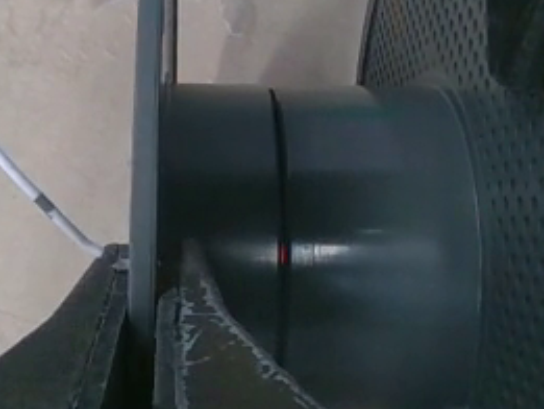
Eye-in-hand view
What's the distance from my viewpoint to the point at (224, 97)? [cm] 19.0 cm
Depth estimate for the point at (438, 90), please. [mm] 191 mm
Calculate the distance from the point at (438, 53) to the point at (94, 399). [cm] 13.0 cm
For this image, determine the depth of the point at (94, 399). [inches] 3.3 in
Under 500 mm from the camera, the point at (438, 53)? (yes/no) Yes
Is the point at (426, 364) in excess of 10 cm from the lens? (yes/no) Yes
